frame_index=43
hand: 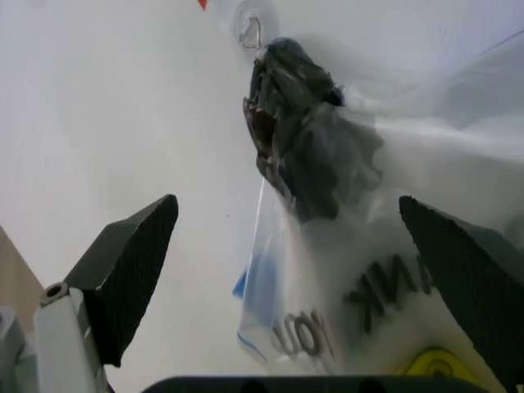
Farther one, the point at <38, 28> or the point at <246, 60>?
the point at <38, 28>
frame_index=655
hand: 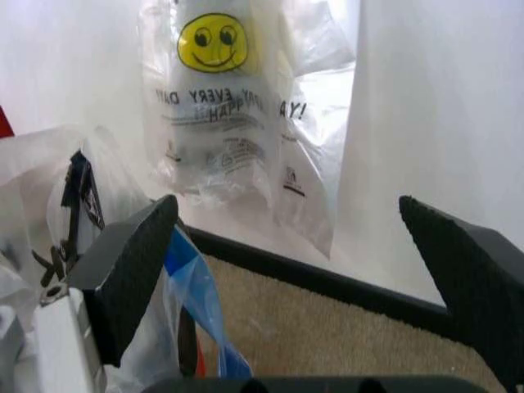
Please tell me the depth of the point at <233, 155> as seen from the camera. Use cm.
44.8 cm
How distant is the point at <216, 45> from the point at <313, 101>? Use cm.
17.5 cm
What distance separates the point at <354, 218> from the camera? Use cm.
45.0 cm
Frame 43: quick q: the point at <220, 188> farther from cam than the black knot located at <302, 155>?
yep
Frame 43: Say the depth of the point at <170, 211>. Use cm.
11.5 cm
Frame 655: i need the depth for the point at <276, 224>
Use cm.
52.7 cm
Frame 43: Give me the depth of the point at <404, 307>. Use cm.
20.9 cm
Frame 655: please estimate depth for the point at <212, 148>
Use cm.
44.0 cm
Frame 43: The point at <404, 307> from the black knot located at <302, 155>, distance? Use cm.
12.5 cm
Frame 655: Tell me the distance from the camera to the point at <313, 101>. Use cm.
28.0 cm
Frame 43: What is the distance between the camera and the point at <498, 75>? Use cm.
15.1 cm
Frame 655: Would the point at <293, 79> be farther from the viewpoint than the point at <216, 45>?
nope
